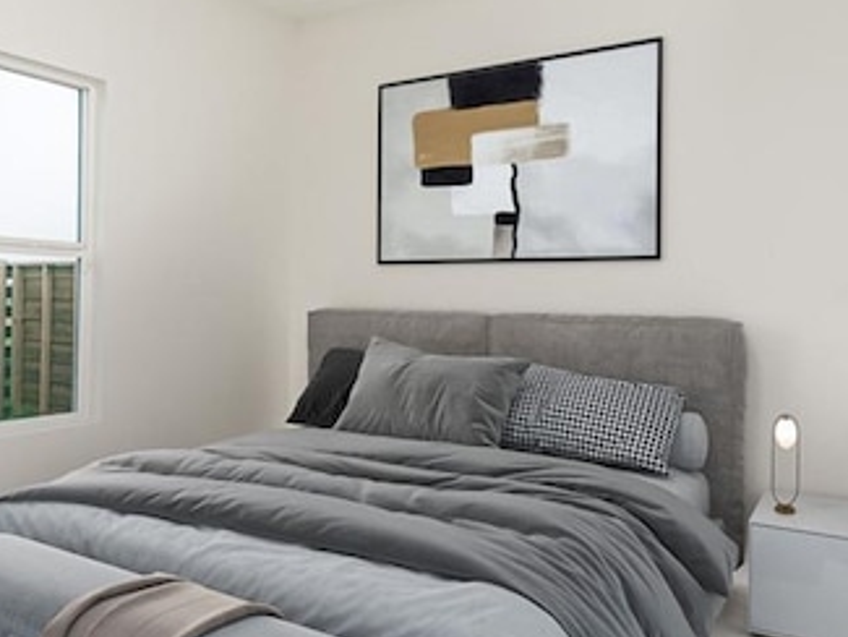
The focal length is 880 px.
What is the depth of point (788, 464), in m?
3.104
